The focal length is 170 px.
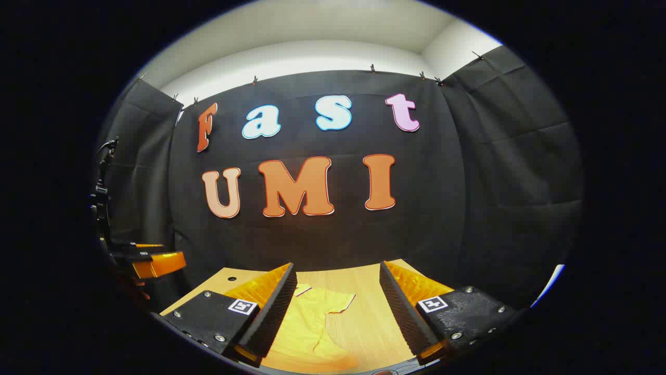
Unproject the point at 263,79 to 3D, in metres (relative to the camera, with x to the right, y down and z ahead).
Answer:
(-0.462, -0.838, 0.780)

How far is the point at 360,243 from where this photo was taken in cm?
83.9

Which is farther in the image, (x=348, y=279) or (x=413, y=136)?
(x=413, y=136)

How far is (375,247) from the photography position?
0.850 metres

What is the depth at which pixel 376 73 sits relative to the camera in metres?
0.819

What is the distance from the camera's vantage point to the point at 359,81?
0.812 m

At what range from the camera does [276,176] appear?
30.33 inches

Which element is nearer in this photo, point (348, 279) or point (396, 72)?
point (348, 279)

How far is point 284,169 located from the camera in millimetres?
776

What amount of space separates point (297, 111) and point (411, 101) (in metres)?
0.727

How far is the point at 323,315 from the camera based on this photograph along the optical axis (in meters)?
0.444

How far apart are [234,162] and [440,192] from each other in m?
1.198

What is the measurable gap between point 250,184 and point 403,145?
0.853 meters

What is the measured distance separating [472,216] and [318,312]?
44.02 inches

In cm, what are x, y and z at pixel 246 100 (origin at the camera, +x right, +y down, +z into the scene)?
(-51.5, -61.5, 74.5)

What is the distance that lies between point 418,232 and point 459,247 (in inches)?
19.33

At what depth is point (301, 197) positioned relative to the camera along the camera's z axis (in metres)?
0.788

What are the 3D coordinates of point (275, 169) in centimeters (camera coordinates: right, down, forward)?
(-28.3, -12.3, 76.9)

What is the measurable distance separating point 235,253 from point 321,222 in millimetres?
554

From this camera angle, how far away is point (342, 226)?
2.691 ft

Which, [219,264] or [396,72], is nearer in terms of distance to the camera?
[219,264]
